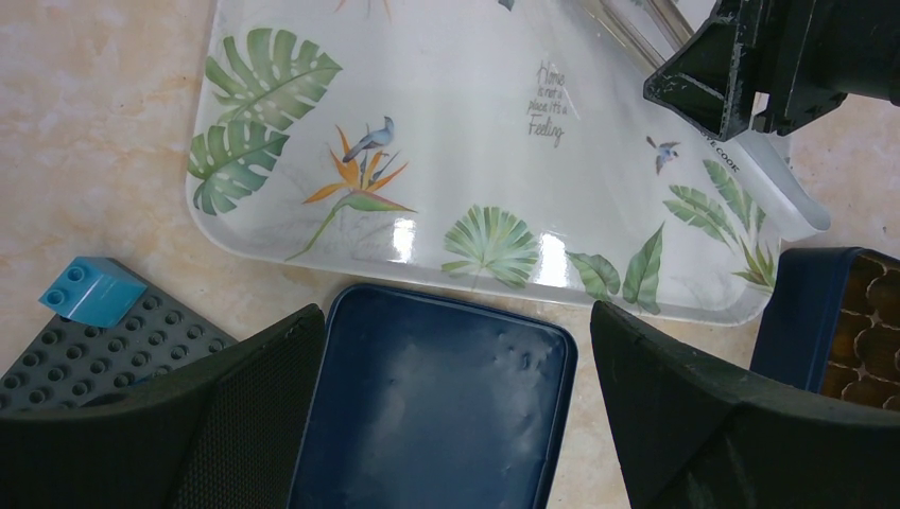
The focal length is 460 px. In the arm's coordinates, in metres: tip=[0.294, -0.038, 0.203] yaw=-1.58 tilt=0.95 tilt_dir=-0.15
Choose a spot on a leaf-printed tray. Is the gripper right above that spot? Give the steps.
Leaf-printed tray: pixel (435, 147)
Spot straight below the gripper: (407, 299)
Error right in the image: about 0.018 m
Error up in the image: about 0.109 m
Image right, in the arm's axes = (cos(yaw), sin(yaw)) = (cos(-1.58), sin(-1.58)) = (-0.009, -1.000)
Image up, in the arm's axes = (-sin(yaw), cos(yaw)) = (1.000, -0.009)
Move = error right * image right + error up * image up = 0.018 * (-0.009, -1.000) + 0.109 * (1.000, -0.009) = (0.109, -0.019) m
Target = tip + move = (0.294, -0.038) + (0.109, -0.019) = (0.403, -0.057) m
Distance to move = sqrt(0.109^2 + (-0.019)^2) = 0.111 m
Lined up (within 0.02 m)? 0.111 >= 0.02, so no
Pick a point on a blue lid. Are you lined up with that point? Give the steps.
Blue lid: pixel (435, 426)
Spot straight below the gripper: (407, 299)
Error right in the image: about 0.022 m
Error up in the image: about -0.093 m
Image right, in the arm's axes = (cos(yaw), sin(yaw)) = (cos(-1.58), sin(-1.58)) = (-0.009, -1.000)
Image up, in the arm's axes = (-sin(yaw), cos(yaw)) = (1.000, -0.009)
Move = error right * image right + error up * image up = 0.022 * (-0.009, -1.000) + (-0.093) * (1.000, -0.009) = (-0.093, -0.021) m
Target = tip + move = (0.294, -0.038) + (-0.093, -0.021) = (0.201, -0.059) m
Distance to move = sqrt((-0.093)^2 + (-0.021)^2) = 0.095 m
Lined up (within 0.02 m)? 0.095 >= 0.02, so no
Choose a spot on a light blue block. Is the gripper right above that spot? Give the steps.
Light blue block: pixel (94, 291)
Spot straight below the gripper: (407, 299)
Error right in the image: about -0.183 m
Error up in the image: about 0.005 m
Image right, in the arm's axes = (cos(yaw), sin(yaw)) = (cos(-1.58), sin(-1.58)) = (-0.009, -1.000)
Image up, in the arm's axes = (-sin(yaw), cos(yaw)) = (1.000, -0.009)
Move = error right * image right + error up * image up = -0.183 * (-0.009, -1.000) + 0.005 * (1.000, -0.009) = (0.007, 0.183) m
Target = tip + move = (0.294, -0.038) + (0.007, 0.183) = (0.301, 0.145) m
Distance to move = sqrt(0.007^2 + 0.183^2) = 0.183 m
Lined up (within 0.02 m)? 0.183 >= 0.02, so no
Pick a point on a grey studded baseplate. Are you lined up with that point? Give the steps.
Grey studded baseplate: pixel (83, 361)
Spot straight below the gripper: (407, 299)
Error right in the image: about -0.203 m
Error up in the image: about -0.038 m
Image right, in the arm's axes = (cos(yaw), sin(yaw)) = (cos(-1.58), sin(-1.58)) = (-0.009, -1.000)
Image up, in the arm's axes = (-sin(yaw), cos(yaw)) = (1.000, -0.009)
Move = error right * image right + error up * image up = -0.203 * (-0.009, -1.000) + (-0.038) * (1.000, -0.009) = (-0.036, 0.203) m
Target = tip + move = (0.294, -0.038) + (-0.036, 0.203) = (0.258, 0.165) m
Distance to move = sqrt((-0.036)^2 + 0.203^2) = 0.206 m
Lined up (within 0.02 m)? 0.206 >= 0.02, so no
